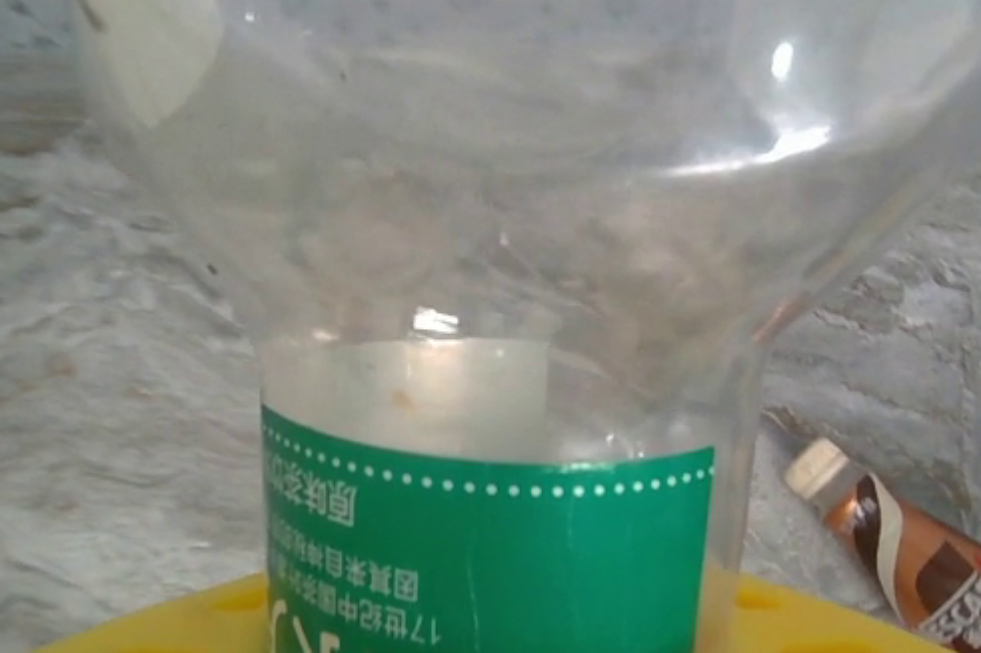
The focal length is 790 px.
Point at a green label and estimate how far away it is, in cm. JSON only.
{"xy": [482, 622], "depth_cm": 3.9}
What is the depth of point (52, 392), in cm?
39.5
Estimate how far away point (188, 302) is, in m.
0.429
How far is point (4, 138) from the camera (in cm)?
46.3
